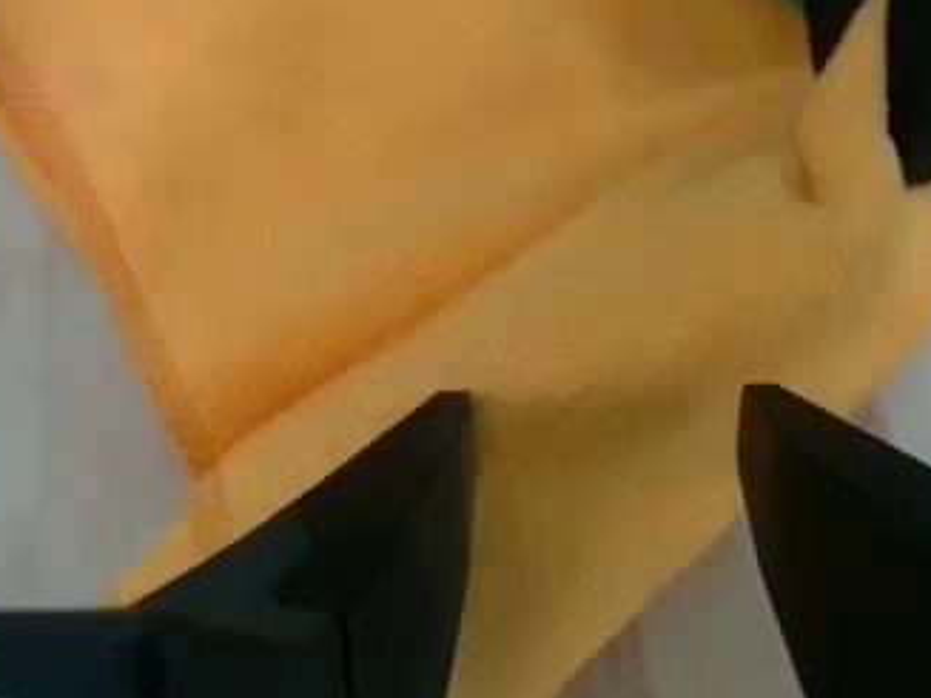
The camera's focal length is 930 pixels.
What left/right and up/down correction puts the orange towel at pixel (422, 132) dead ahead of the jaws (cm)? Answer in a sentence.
The move is 2.8 cm left and 1.9 cm up.
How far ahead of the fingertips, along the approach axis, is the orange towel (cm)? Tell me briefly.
8.2 cm along the approach axis.
